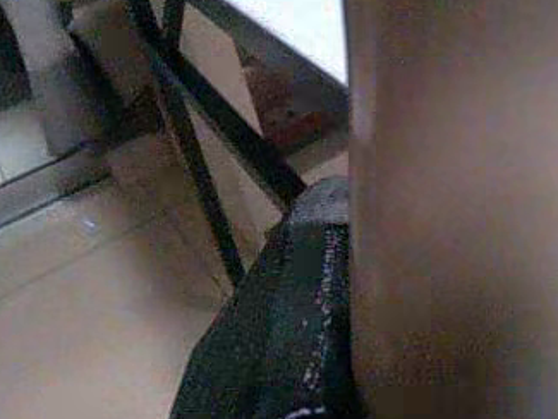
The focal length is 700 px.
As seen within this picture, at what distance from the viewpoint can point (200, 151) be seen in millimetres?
836

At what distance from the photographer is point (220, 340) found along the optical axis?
67mm

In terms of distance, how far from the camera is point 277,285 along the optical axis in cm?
6.9

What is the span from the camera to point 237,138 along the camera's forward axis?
22.62 inches

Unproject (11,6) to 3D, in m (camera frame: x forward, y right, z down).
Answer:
(1.019, -0.371, -0.287)

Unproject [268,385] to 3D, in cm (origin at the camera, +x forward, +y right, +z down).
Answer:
(6.0, -0.1, 1.4)

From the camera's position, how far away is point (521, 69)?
51 mm

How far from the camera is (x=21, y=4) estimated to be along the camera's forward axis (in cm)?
102.6

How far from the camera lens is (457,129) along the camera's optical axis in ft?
0.179

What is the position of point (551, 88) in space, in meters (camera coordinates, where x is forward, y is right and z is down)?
(0.051, 0.021, -0.009)

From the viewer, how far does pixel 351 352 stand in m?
0.063

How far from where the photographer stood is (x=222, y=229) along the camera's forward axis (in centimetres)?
91.3
